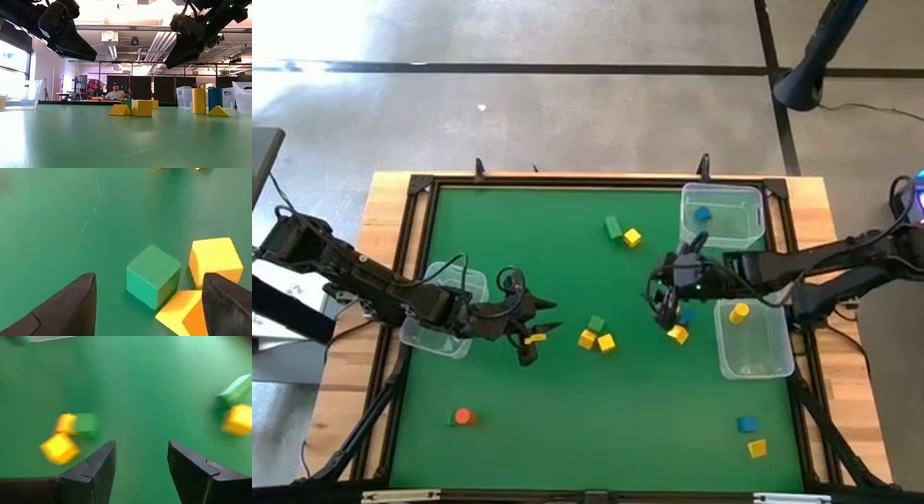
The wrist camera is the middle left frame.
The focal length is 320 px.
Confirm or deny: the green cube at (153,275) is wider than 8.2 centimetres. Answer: no
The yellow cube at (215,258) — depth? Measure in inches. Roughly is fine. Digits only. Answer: 9
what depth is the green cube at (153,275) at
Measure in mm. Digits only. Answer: 224
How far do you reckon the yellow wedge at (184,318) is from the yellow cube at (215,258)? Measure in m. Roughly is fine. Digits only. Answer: 0.05
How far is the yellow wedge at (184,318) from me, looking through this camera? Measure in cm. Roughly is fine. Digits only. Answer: 21
